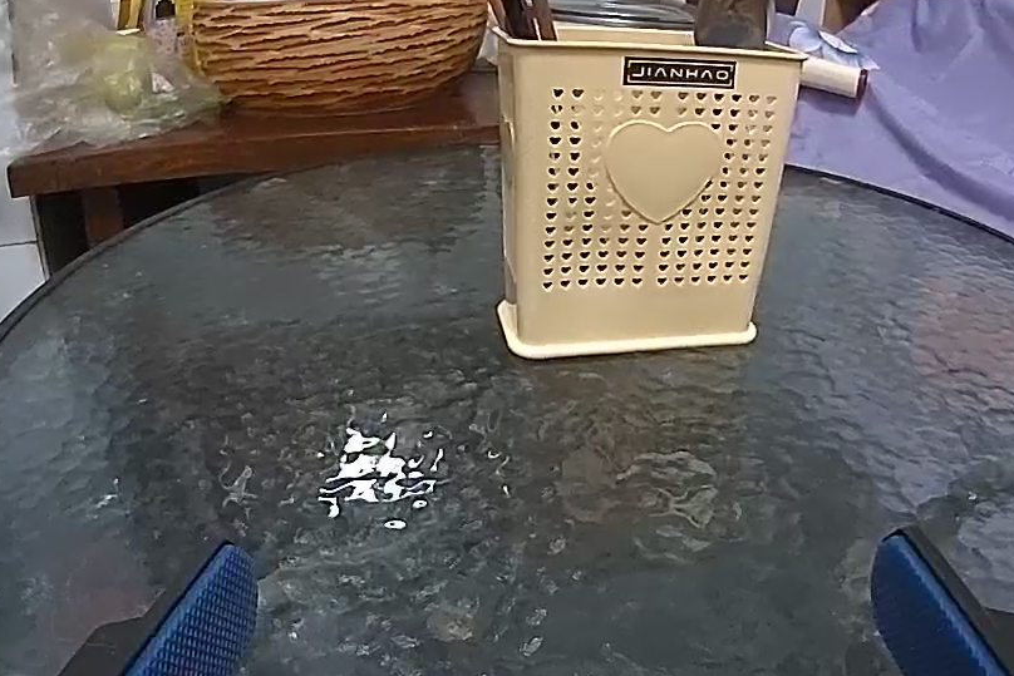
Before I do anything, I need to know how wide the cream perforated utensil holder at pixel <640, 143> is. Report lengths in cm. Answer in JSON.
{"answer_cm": 13.4}
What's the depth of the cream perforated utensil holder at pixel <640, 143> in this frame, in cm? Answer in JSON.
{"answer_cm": 33.9}
